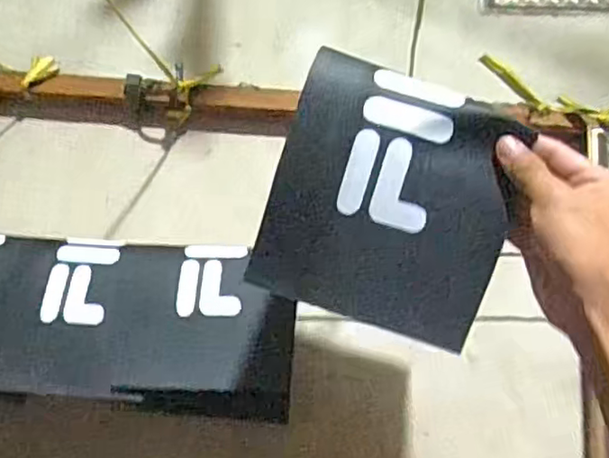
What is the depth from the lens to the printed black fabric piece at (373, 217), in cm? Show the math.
Edges: (430, 84), (352, 319)
Physical size across the line of sight ≈ 15.9 cm
Size in the image = √((430 - 352)² + (319 - 84)²) = 248 px
Focal length ≈ 620 px
Distance from the camera = focal length × physical size / size in the image = 620 × 15.9 / 248 = 39.8 cm
